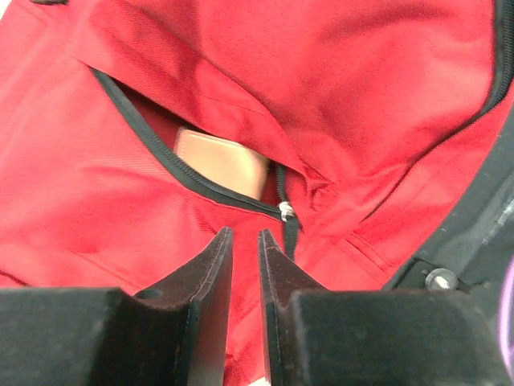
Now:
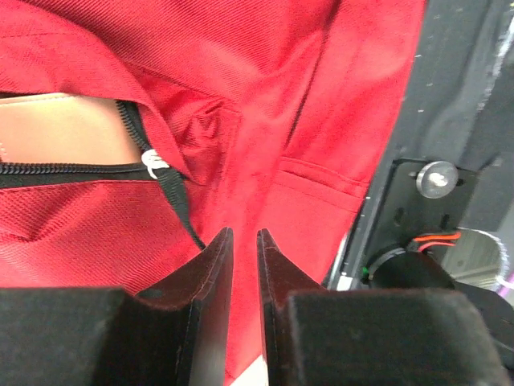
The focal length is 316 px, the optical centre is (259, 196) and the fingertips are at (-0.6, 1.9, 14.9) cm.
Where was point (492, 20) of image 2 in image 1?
[505, 188]
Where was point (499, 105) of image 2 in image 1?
[497, 245]
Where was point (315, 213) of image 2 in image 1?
[354, 275]
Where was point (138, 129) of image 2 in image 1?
[284, 186]
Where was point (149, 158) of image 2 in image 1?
[285, 206]
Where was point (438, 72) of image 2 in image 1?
[461, 208]
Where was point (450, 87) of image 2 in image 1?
[467, 221]
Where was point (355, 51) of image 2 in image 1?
[424, 184]
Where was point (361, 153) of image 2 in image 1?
[402, 246]
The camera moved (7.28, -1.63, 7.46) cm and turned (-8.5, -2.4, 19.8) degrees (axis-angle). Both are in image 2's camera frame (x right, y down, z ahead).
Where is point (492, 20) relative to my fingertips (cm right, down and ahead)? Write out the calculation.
Match in image 1: (505, 188)
Lens distortion: small
Without the rotation = (505, 188) rotated by (8.5, 2.4, -19.8) degrees = (509, 48)
Parallax in y = 48 − 20 = 28 px
Pixels from centre = 48 − 196 = -148 px
Depth = (focal length × move down − pixels from centre × move ahead) ÷ parallax = (316 × (-1.63) − (-148) × 7.46) ÷ 28 = (-515.08 − (-1104.08)) ÷ 28 = 589 ÷ 28 = 21.0 cm
Right of the camera ≈ 15.8 cm
Down from the camera ≈ -11.9 cm
Offset = (right, down, depth) − fingertips = (15.8, -11.9, 21.0) − (-0.6, 1.9, 14.9) = (16.4, -13.8, 6.1) cm
Between the fingers? no
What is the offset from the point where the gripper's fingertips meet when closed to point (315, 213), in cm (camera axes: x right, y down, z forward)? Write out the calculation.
Match in image 1: (354, 275)
Lens distortion: small
Without the rotation = (354, 275) rotated by (8.5, 2.4, -19.8) degrees = (380, 190)
Parallax in x = 380 − 315 = 65 px
Pixels from centre = 380 − 259 = 121 px
Depth = (focal length × move right − pixels from centre × move ahead) ÷ parallax = (316 × 7.28 − 121 × 7.46) ÷ 65 = (2300.48 − 902.66) ÷ 65 = 1397.82 ÷ 65 = 21.5 cm
Right of the camera = (x − centre x) × depth ÷ focal length = (315 − 259) × 21.5 ÷ 316 = 3.8 cm
Down from the camera = (y − centre y) × depth ÷ focal length = (213 − 196) × 21.5 ÷ 316 = 1.2 cm
Offset = (right, down, depth) − fingertips = (3.8, 1.2, 21.5) − (-0.6, 1.9, 14.9) = (4.4, -0.7, 6.6) cm
Between the fingers? no
